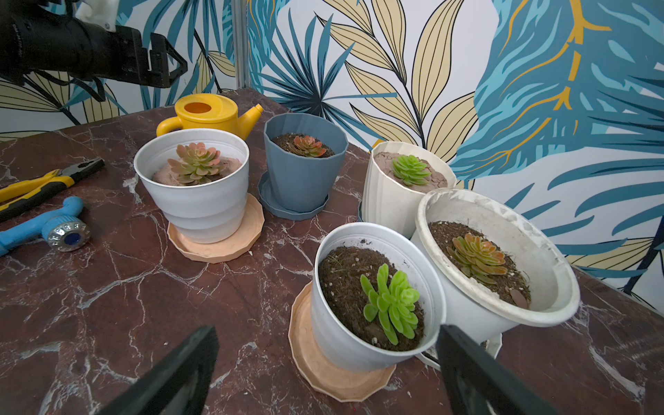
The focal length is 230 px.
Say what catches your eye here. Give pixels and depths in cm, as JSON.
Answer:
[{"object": "green succulent", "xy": [392, 302], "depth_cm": 21.2}, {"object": "white pot", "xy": [346, 334], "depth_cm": 18.3}]

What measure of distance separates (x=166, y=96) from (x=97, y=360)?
2.059 ft

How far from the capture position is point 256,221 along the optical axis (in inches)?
14.97

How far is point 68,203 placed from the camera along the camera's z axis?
32.8cm

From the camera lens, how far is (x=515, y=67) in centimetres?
42.2

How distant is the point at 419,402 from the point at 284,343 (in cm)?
16.5

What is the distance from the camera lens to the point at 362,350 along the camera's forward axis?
0.183 meters

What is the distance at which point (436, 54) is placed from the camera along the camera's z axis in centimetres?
47.8

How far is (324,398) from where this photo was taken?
0.815 ft

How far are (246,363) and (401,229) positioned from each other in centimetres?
26.9

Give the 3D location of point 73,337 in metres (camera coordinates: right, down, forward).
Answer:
(-0.266, 0.131, 0.245)

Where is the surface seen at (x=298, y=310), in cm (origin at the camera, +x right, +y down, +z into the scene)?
(-3.5, 12.8, 30.1)

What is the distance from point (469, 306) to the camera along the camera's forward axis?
0.224m

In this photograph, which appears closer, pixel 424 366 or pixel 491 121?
pixel 424 366

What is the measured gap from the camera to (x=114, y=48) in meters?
0.272

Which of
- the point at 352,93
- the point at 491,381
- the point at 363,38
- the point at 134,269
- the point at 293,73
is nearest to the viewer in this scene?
the point at 491,381

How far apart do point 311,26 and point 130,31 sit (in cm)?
43.2

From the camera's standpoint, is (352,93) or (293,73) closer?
(352,93)
